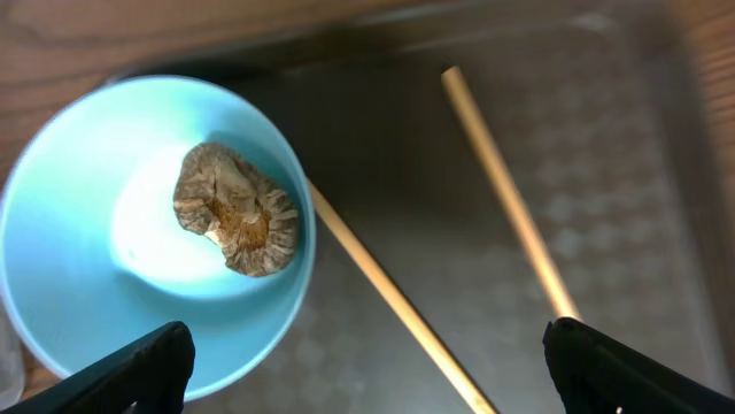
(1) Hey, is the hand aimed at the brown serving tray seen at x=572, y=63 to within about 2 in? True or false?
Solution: False
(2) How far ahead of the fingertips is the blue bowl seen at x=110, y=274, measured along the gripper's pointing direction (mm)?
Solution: Around 63 mm to go.
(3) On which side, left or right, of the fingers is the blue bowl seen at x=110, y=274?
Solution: For the blue bowl seen at x=110, y=274, it's left.
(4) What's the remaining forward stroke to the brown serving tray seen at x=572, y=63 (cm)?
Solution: Roughly 12 cm ahead of the tips.
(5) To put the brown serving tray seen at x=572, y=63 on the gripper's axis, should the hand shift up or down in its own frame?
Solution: Shift up.
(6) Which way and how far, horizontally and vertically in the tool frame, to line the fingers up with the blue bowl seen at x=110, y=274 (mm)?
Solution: It's 114 mm left and 27 mm down.
